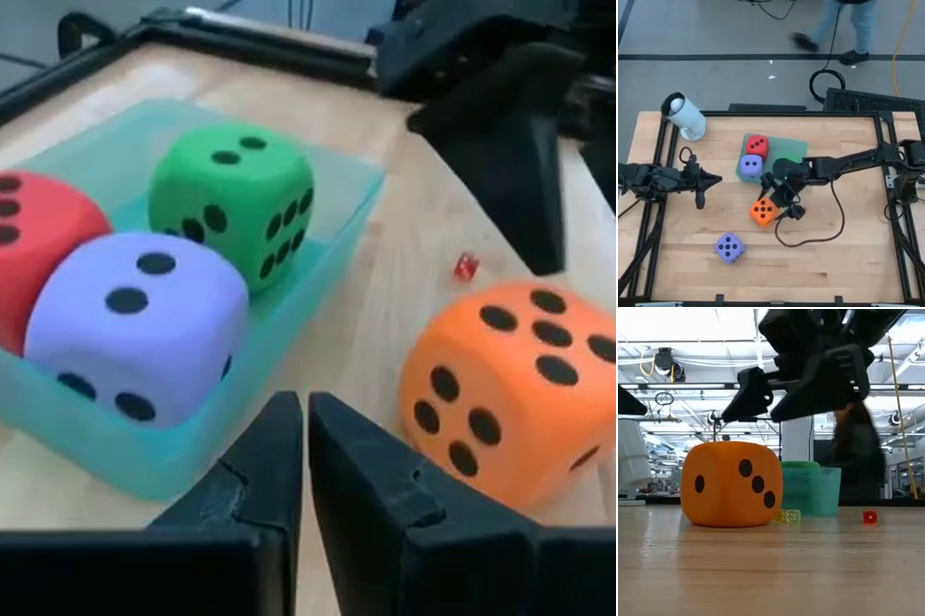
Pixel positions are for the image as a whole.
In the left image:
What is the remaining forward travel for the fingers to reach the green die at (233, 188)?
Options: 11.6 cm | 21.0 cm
21.0 cm
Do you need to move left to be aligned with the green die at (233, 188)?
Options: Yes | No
Yes
